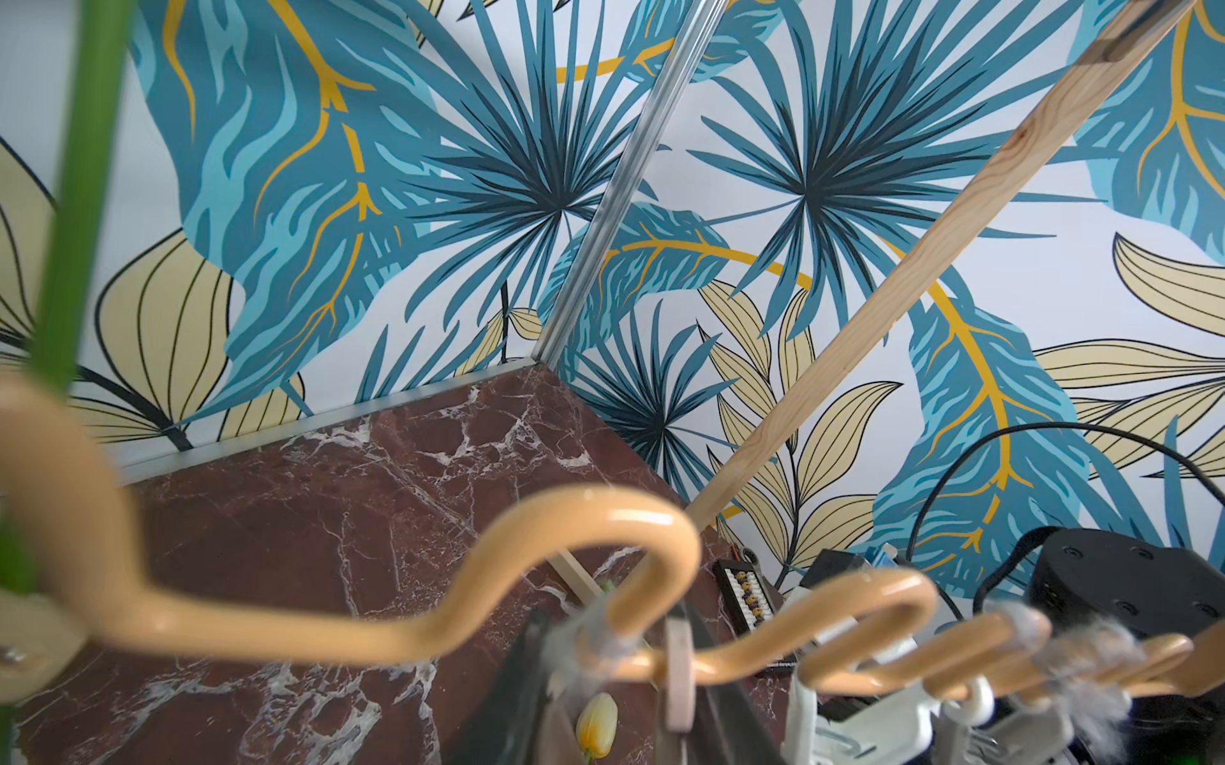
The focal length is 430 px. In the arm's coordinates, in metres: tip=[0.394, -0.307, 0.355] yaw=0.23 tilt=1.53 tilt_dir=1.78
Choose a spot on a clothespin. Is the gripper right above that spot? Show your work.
Clothespin: at (679, 675)
Spot straight below the gripper: below the image
Gap right in the image ≈ 0.003 m
Gap up in the image ≈ -0.017 m, after correcting for the viewing angle (in raw pixels, the point is above the landing spot)
Image right, in the arm's axes = (cos(yaw), sin(yaw)) = (cos(0.23), sin(0.23)) = (0.974, 0.228)
Image up, in the arm's axes = (-sin(yaw), cos(yaw)) = (-0.228, 0.974)
Move = gap right * image right + gap up * image up = 0.003 * (0.974, 0.228) + (-0.017) * (-0.228, 0.974) = (0.007, -0.016) m
Goal = tip + move = (0.394, -0.307) + (0.007, -0.016) = (0.401, -0.323) m
Length of the move = sqrt(0.007^2 + (-0.016)^2) = 0.017 m
Lined up (within 0.02 m)? 0.017 < 0.02, so yes
